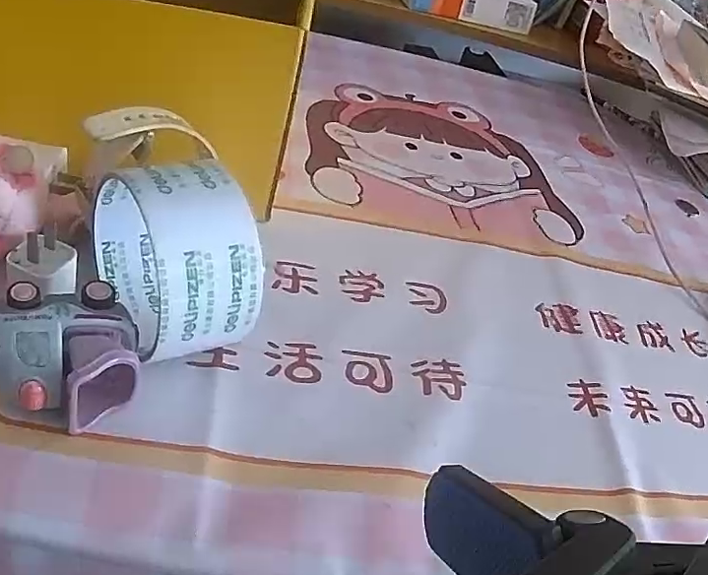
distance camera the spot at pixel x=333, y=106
Approx. 0.574 m
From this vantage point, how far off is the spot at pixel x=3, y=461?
Approx. 0.250 m
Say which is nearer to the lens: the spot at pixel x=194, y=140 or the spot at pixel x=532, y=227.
The spot at pixel x=194, y=140
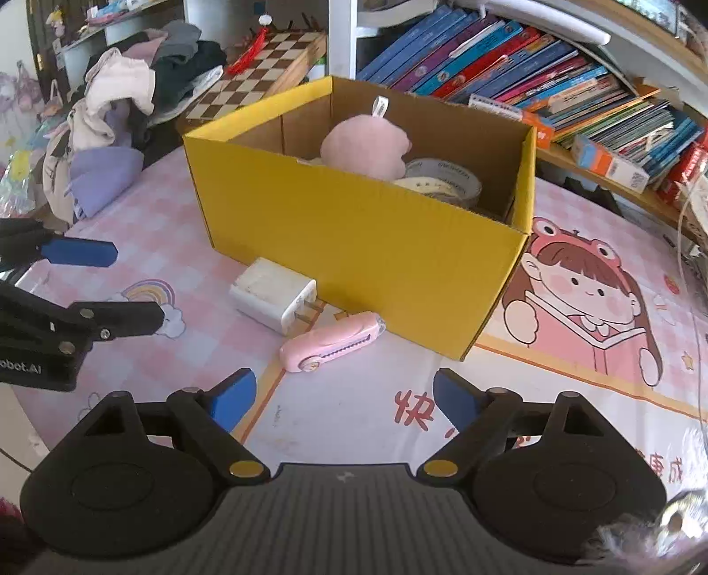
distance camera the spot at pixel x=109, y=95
Approx. 0.320 m
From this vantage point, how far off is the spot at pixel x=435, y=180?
Approx. 0.225 m
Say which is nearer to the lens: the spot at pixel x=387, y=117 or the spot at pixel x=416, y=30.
The spot at pixel x=387, y=117
